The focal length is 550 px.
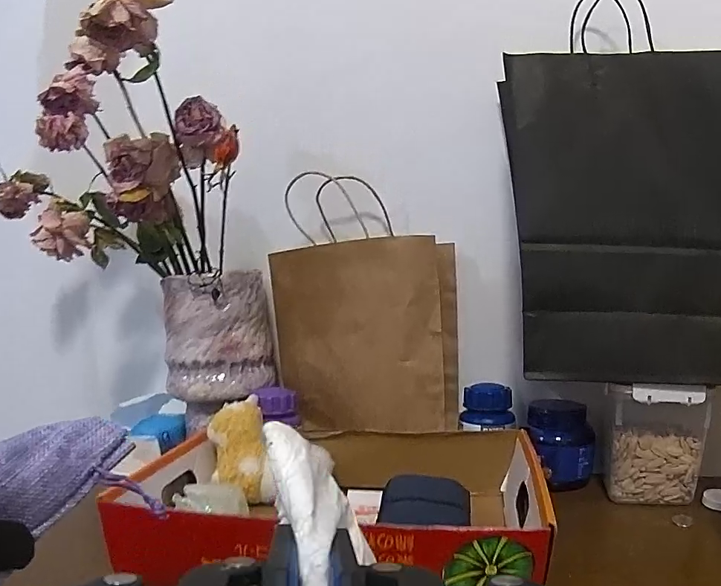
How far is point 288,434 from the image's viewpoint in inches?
5.93

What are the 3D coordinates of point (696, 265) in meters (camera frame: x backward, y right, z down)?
(-0.442, 0.309, -0.041)

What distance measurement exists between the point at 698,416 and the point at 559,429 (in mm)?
148

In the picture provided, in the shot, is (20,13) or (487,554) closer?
(487,554)

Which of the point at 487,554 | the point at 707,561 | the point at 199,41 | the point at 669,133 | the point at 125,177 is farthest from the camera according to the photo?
the point at 199,41

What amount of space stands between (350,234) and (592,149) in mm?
305

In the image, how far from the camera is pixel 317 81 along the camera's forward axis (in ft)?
2.20

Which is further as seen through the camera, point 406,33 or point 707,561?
point 406,33

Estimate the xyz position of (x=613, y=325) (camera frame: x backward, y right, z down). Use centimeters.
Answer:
(-46.8, 23.1, 2.0)

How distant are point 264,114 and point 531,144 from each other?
0.36 m

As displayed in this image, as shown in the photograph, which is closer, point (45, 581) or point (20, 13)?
point (45, 581)

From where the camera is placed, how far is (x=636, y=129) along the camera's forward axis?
465 mm

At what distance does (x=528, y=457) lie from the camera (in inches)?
17.42

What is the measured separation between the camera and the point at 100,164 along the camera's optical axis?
78.5 cm

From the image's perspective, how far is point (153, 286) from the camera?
0.77 meters

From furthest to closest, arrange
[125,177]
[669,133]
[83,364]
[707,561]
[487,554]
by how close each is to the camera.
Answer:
[83,364]
[125,177]
[669,133]
[707,561]
[487,554]

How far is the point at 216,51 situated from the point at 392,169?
312mm

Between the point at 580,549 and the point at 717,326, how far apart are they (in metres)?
0.24

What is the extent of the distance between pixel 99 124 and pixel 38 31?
0.32m

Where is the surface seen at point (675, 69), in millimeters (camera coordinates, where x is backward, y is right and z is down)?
(-443, 303, -232)

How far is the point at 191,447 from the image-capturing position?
504 millimetres

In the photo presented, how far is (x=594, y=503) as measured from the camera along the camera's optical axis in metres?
0.48

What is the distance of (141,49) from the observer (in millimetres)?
448
